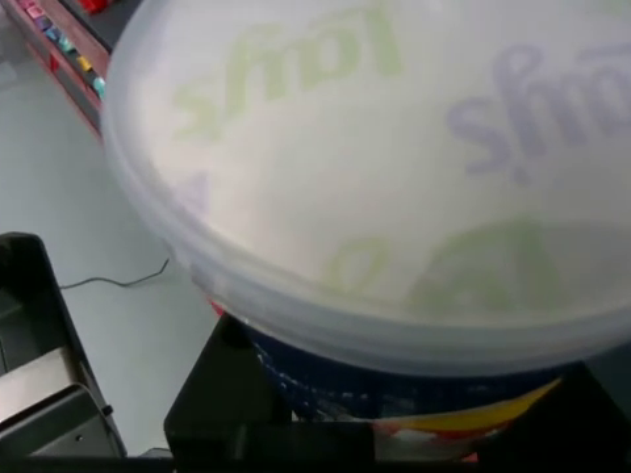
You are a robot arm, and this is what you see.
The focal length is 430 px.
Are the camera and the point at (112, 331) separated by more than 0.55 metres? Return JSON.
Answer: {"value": true}
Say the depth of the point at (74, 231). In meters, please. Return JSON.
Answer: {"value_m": 1.60}
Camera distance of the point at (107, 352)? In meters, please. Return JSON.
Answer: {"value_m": 1.33}
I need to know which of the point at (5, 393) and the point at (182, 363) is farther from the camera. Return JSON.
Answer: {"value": "point at (182, 363)"}
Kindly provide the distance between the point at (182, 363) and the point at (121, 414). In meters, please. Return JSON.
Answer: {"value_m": 0.20}
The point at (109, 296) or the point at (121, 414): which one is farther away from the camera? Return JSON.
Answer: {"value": "point at (109, 296)"}
